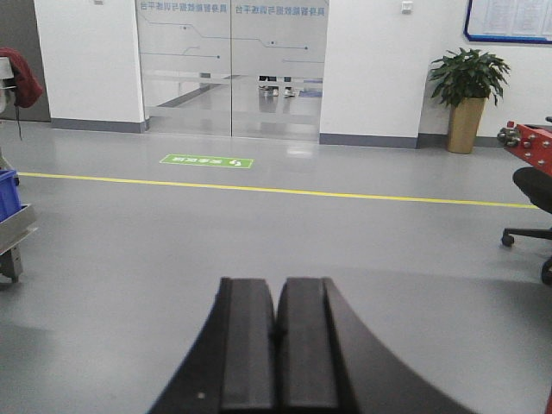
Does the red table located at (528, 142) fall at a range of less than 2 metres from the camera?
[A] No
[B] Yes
B
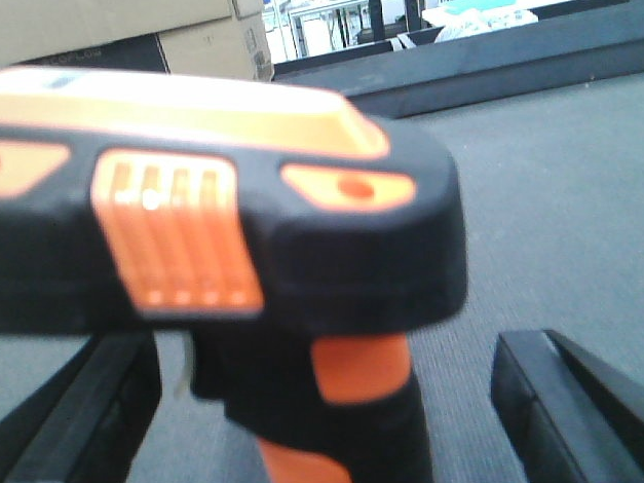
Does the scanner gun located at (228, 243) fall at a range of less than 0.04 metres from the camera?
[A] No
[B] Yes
A
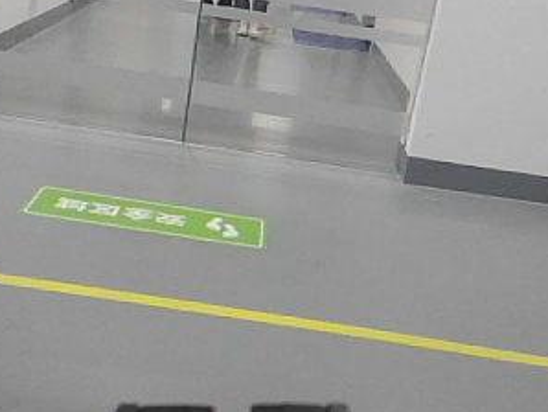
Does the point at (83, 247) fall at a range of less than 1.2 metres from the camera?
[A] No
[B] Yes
A
